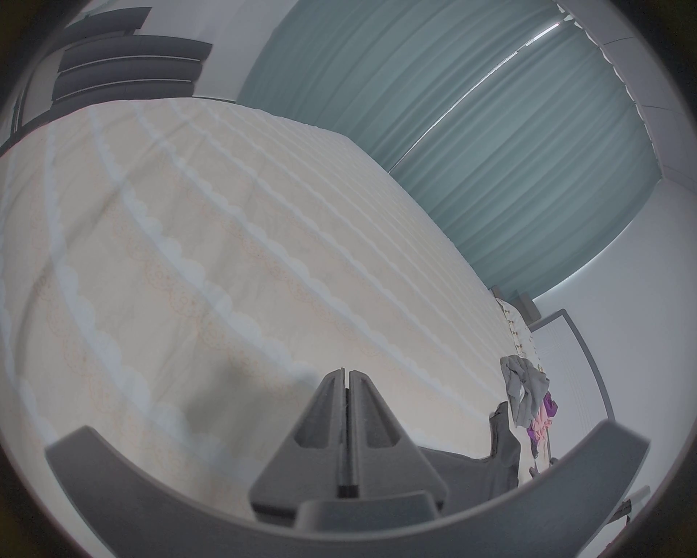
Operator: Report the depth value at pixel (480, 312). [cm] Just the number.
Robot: 60
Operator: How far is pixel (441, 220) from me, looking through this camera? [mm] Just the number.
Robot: 1346
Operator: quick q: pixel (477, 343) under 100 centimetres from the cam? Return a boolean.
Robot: True
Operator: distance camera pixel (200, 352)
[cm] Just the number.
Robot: 9
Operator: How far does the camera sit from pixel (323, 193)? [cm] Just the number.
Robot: 31
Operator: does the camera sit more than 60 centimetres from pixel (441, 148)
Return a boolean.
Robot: True
